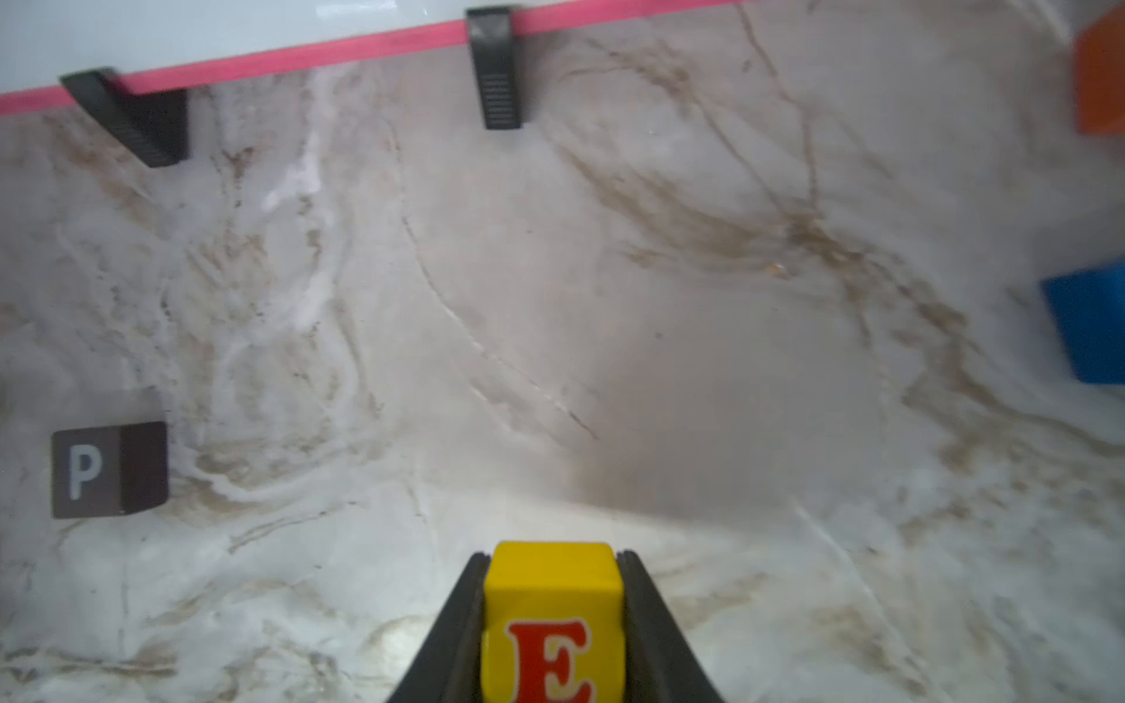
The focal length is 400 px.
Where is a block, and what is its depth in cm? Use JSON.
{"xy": [552, 640], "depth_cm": 7.7}
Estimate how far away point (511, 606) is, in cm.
7.7
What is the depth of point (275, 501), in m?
0.147
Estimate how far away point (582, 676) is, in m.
0.077
